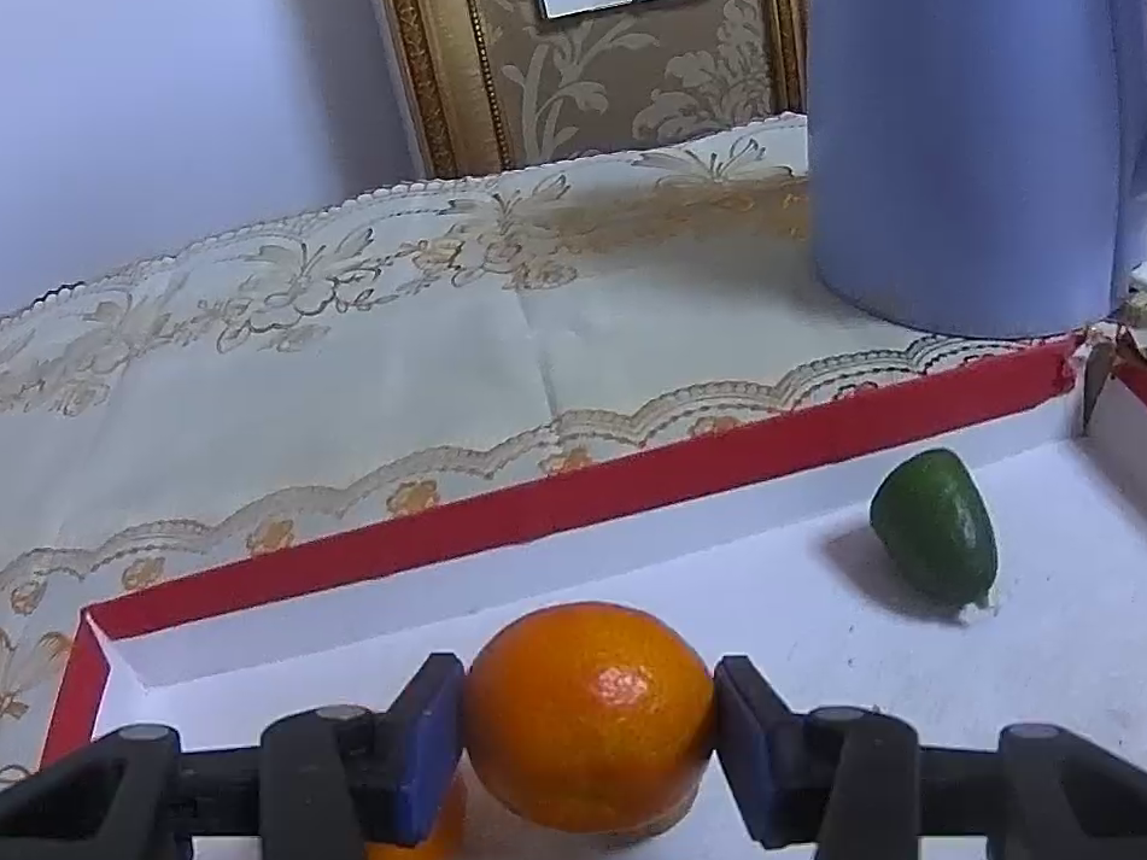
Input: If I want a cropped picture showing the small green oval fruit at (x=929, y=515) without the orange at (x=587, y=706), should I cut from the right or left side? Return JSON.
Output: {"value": "left"}
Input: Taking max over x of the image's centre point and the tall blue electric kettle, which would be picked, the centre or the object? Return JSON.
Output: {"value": "the object"}
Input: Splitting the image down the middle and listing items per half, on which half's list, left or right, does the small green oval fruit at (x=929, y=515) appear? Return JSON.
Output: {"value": "right"}
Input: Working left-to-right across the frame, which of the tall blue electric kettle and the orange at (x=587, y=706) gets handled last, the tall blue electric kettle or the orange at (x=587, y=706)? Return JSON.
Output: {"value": "the tall blue electric kettle"}
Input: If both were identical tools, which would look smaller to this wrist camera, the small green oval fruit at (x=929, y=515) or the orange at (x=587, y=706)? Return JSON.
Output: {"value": "the small green oval fruit"}
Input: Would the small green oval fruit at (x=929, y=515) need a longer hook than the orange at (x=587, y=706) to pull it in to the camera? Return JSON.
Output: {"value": "yes"}
